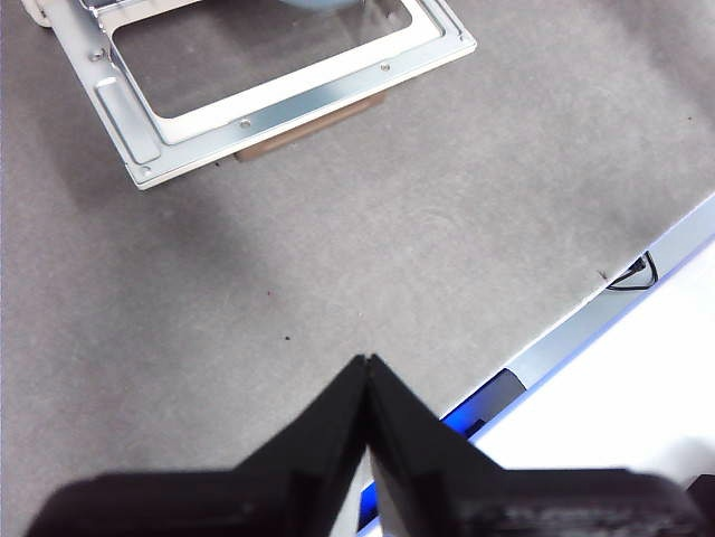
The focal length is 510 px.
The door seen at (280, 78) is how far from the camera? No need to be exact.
15 inches
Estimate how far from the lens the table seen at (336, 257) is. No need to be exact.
16 inches
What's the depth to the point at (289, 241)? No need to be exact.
15 inches
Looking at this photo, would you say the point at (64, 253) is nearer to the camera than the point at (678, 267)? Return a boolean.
true
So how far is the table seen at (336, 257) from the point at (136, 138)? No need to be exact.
6 inches
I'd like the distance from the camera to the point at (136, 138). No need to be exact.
13 inches
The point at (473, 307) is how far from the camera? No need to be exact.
16 inches
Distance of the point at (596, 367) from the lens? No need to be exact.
16 inches
